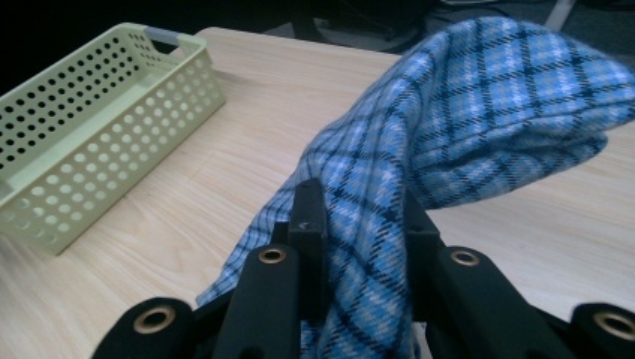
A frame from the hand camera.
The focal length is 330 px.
the depth at the spot at pixel x=137, y=201?

366 mm

At what distance from the camera does the spot at pixel x=554, y=100 appear?

83 mm

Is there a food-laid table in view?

no

distance from the cloth at x=418, y=172 to the spot at pixel x=114, y=255? It may not be in the frame, in which case answer "skip".

329 mm

